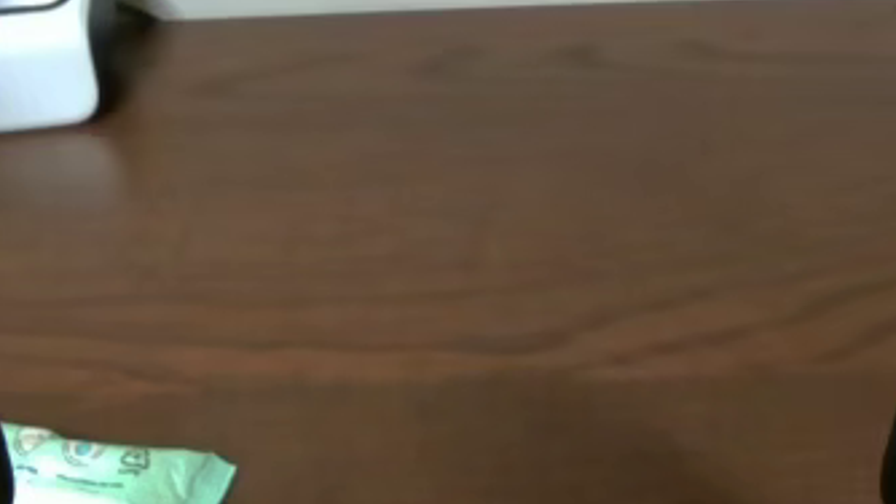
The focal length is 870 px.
Prompt: If the teal packet at (116, 502) switched sides relative to the gripper, would it end up on the camera's right?
Response: yes

Prompt: If this photo were flipped top-to-bottom, on which side would the teal packet at (116, 502) appear, right or left?
Response: left

